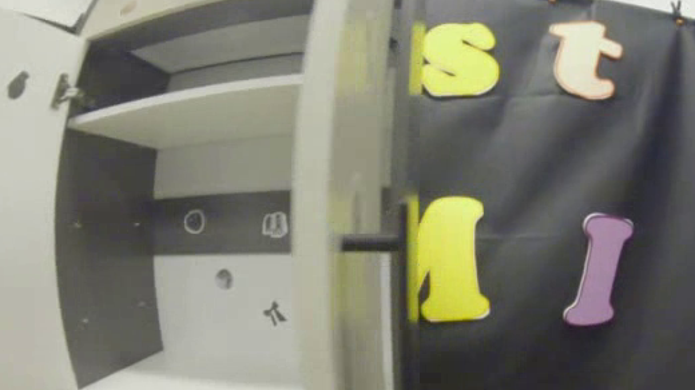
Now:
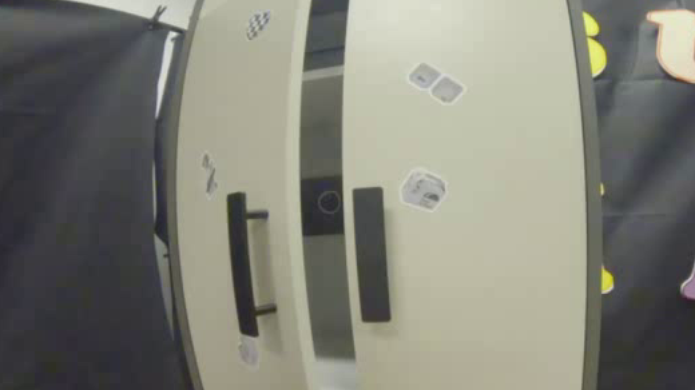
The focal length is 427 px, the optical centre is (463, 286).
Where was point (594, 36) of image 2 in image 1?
[487, 50]
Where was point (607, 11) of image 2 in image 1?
[509, 23]
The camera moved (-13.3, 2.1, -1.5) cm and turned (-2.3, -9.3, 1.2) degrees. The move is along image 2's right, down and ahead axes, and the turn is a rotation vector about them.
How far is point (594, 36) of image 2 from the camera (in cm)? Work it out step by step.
Match in image 1: (487, 50)
Lens distortion: too large to triangulate
Estimated depth ≈ 86.0 cm
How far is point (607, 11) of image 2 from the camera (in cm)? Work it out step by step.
Match in image 1: (509, 23)
Lens distortion: too large to triangulate
Estimated depth ≈ 83.8 cm
